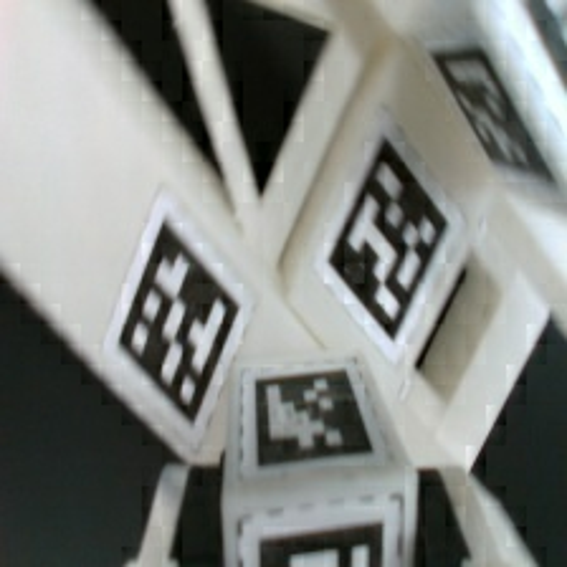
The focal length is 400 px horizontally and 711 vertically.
Of pixel (246, 29) and pixel (472, 229), the camera is farther from pixel (246, 29).
The photo places pixel (325, 264) at a depth of 9.1 centimetres.
In camera coordinates, pixel (183, 201) has a depth of 8.7 centimetres.
